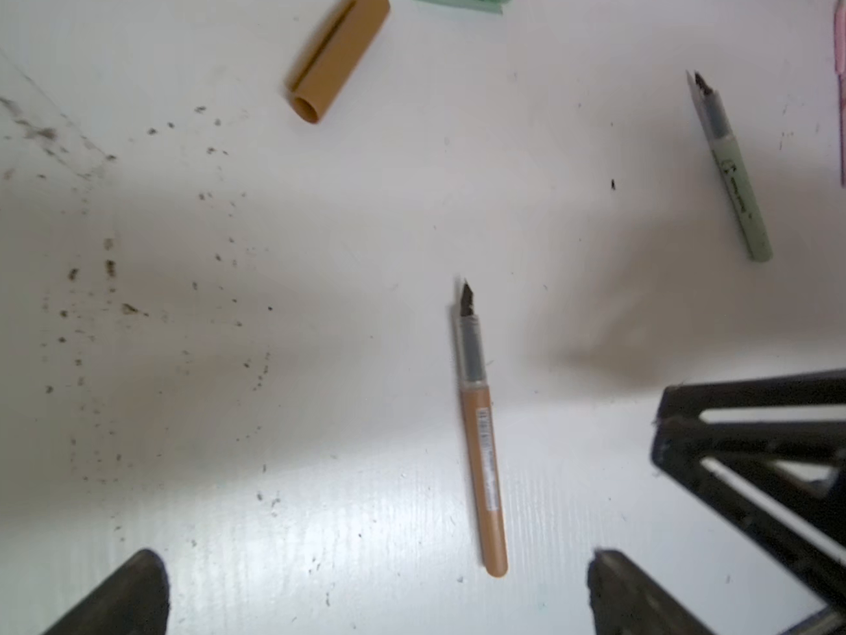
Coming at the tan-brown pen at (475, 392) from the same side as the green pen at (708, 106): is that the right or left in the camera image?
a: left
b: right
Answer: b
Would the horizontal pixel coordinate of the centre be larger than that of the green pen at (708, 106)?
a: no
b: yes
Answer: a
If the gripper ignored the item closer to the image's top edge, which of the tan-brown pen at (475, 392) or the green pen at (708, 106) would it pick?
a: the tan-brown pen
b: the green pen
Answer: a
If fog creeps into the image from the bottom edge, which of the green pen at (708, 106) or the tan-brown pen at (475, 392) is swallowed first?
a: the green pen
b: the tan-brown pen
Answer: b
